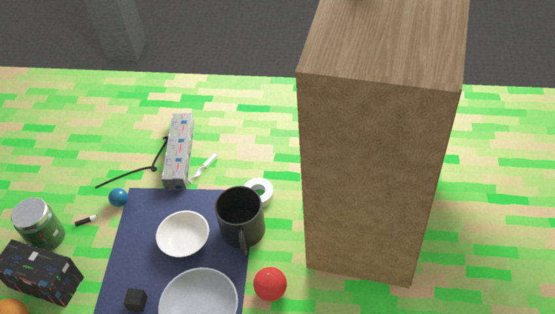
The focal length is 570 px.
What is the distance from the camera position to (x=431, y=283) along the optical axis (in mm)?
1025

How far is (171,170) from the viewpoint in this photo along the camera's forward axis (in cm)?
117.8

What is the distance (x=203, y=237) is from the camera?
3.623 ft

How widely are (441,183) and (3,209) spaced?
91.7 centimetres

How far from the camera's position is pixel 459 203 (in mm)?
1128

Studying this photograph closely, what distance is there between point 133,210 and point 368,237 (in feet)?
1.669

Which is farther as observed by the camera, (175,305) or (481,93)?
(481,93)

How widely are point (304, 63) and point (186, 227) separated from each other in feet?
1.819

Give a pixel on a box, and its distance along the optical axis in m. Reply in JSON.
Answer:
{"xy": [178, 152], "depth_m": 1.208}

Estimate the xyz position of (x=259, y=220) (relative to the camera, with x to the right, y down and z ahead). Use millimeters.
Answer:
(-34, 119, 1059)

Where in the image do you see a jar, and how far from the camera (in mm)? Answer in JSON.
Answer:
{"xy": [38, 224], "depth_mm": 1053}

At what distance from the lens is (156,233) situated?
113.0cm

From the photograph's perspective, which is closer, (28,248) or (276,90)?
(28,248)

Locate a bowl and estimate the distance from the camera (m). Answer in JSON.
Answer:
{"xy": [182, 233], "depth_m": 1.120}

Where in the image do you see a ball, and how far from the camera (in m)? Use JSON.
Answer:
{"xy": [118, 197], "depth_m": 1.148}

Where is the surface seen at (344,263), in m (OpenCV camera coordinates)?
(0.120, 0.190, 1.010)

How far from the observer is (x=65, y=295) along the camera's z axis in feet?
3.389

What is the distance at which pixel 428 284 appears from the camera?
1024 mm

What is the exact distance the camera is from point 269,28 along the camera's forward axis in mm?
2725

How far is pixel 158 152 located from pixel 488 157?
2.338 ft

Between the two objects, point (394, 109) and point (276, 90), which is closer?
point (394, 109)
